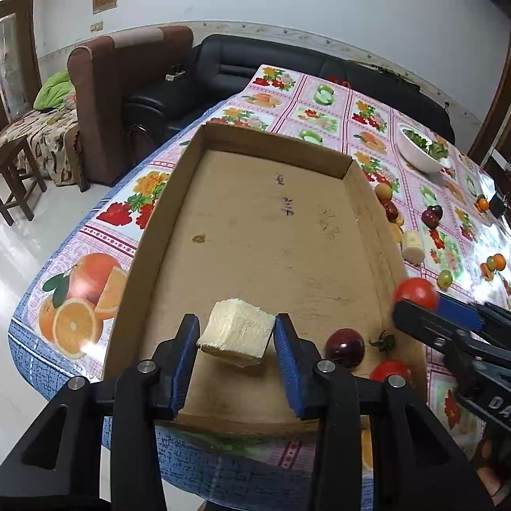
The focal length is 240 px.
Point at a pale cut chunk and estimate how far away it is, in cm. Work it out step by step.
Position in the image: (235, 336)
Opposite edges: (208, 319), (266, 345)
Span in the image = √((266 - 208)² + (345 - 319)²) = 64 px
Actual span ≈ 3.0 cm
Distance from the camera = focal length × actual span / span in the image = 240 × 3.0 / 64 = 11.2 cm
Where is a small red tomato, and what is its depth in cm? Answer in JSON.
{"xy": [388, 368], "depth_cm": 13.3}
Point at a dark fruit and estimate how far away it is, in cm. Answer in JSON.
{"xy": [344, 348], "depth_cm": 14.0}
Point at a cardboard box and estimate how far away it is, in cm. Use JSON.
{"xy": [290, 219], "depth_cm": 23.5}
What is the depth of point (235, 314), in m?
0.106
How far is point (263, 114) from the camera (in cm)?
39.0
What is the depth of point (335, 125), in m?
0.419
